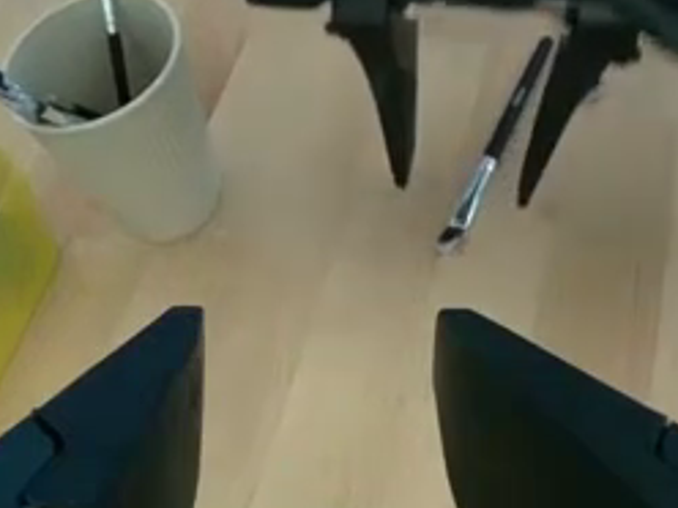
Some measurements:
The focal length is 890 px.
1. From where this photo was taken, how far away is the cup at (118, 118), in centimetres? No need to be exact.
The camera is 35 centimetres from the cup at (118, 118).
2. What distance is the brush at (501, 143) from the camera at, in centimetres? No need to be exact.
About 43 centimetres from the camera.
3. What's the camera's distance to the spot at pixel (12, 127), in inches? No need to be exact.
That's 20 inches.
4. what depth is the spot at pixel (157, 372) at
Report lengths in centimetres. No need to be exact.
Estimated at 8 centimetres.
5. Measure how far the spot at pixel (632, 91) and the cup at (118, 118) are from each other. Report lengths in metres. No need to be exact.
0.25 metres
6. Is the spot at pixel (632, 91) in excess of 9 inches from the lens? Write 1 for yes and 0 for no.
1
